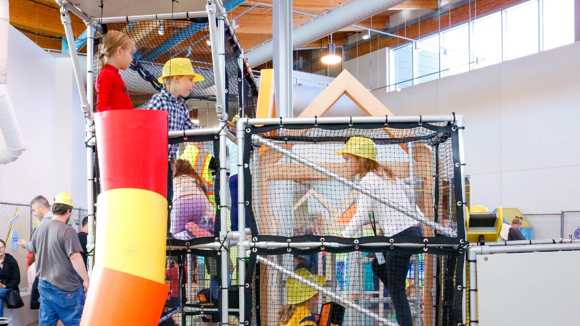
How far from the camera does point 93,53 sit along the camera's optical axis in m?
3.73

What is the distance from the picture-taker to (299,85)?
14.8 m

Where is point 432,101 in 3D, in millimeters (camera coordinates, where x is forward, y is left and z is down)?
(14415, -4125, -1789)

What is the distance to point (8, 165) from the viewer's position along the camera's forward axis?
9703 mm

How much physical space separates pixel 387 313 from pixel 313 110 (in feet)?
5.66

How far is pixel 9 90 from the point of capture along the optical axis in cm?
974

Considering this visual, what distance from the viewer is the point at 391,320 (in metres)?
3.50

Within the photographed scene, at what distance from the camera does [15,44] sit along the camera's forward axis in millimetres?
10091

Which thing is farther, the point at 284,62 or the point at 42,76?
the point at 42,76

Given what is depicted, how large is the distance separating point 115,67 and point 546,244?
10.5 ft

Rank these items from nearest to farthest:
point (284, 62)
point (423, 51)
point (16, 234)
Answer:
1. point (284, 62)
2. point (16, 234)
3. point (423, 51)

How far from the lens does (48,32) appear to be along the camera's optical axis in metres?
14.7

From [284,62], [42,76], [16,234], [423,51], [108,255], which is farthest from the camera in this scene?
[423,51]

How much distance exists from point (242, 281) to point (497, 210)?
188 centimetres

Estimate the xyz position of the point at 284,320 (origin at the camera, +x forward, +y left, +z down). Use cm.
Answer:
(360, 4, 113)

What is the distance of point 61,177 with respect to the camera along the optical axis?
12.0 metres

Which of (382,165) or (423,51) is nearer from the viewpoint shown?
(382,165)

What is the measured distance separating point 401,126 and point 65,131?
1107 cm

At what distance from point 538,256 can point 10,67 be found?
33.1 ft

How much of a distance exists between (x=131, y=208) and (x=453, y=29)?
1364cm

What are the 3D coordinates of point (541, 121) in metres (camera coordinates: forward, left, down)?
(11.79, -5.94, -0.97)

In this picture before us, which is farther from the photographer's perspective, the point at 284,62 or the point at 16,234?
the point at 16,234

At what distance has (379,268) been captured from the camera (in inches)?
139
